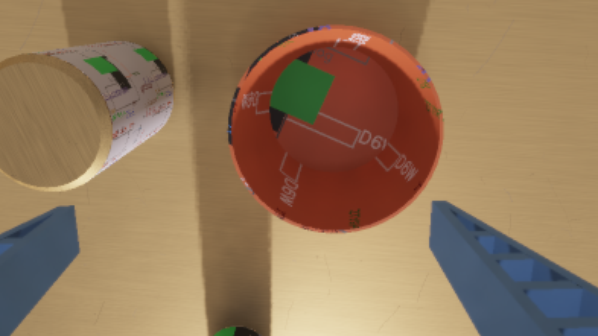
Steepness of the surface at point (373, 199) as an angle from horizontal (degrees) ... 78°
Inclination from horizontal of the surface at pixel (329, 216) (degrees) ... 81°
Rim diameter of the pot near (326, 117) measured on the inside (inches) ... 4.8 inches
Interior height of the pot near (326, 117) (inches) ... 2.6 inches
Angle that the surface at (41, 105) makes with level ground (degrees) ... 0°
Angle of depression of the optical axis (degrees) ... 71°
